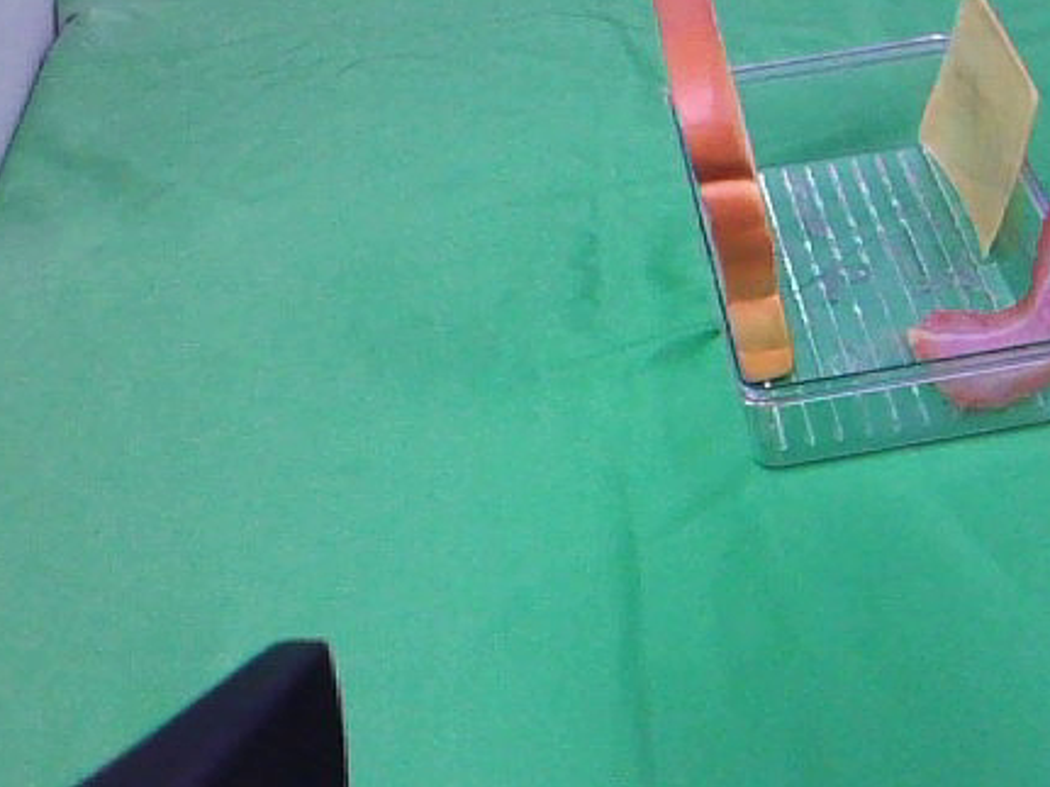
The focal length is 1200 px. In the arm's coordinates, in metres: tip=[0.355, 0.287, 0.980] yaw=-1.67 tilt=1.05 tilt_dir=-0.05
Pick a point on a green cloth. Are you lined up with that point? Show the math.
Green cloth: at (415, 483)
Going straight down, the gripper lands: below the image
Gap right in the image: about -0.122 m
Gap up in the image: about 0.212 m
Image right, in the arm's axes = (cos(yaw), sin(yaw)) = (cos(-1.67), sin(-1.67)) = (-0.099, -0.995)
Image up, in the arm's axes = (-sin(yaw), cos(yaw)) = (0.995, -0.099)
Move = gap right * image right + gap up * image up = -0.122 * (-0.099, -0.995) + 0.212 * (0.995, -0.099) = (0.223, 0.100) m
Goal = tip + move = (0.355, 0.287) + (0.223, 0.100) = (0.578, 0.387) m
Length of the move = sqrt(0.223^2 + 0.100^2) = 0.244 m
Lined up (within 0.02 m)? 0.244 >= 0.02, so no
